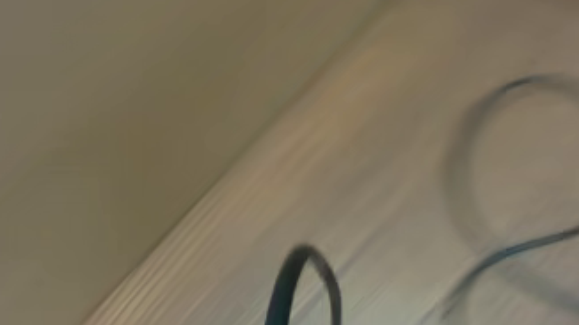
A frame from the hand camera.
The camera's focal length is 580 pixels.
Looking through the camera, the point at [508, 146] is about 53.7 cm away.
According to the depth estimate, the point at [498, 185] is 52.1 cm from the camera.
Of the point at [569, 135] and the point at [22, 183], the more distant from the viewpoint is the point at [569, 135].
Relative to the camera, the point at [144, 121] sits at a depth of 50.7 cm.
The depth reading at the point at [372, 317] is 49.6 cm.
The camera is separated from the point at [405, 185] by 54.8 cm.
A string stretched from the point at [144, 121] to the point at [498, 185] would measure 31.9 cm.
